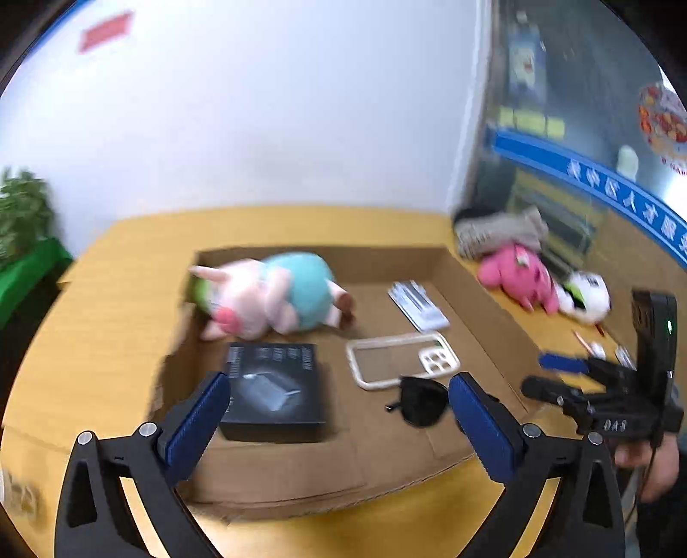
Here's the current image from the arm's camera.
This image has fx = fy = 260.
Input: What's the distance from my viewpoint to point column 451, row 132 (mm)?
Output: 839 millimetres
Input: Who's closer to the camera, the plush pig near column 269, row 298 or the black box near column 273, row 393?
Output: the black box
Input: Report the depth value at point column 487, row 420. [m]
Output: 0.073 metres
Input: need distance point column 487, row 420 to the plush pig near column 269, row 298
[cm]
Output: 26.8 centimetres
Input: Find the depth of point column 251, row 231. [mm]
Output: 652 millimetres
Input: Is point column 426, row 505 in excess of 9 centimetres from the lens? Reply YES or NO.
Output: YES
